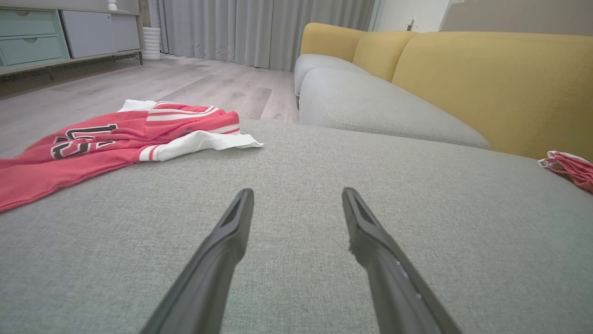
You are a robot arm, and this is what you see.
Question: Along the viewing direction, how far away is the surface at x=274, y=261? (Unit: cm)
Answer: 17.7 cm

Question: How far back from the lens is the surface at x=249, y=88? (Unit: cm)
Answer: 221.7 cm

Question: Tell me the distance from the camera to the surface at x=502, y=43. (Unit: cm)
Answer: 77.1 cm

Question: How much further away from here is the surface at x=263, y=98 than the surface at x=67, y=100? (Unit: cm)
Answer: 65.1 cm

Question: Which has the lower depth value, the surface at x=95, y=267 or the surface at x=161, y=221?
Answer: the surface at x=95, y=267

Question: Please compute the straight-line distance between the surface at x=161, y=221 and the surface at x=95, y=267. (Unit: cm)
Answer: 5.3 cm

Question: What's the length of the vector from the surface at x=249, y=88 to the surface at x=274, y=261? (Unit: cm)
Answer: 229.0 cm

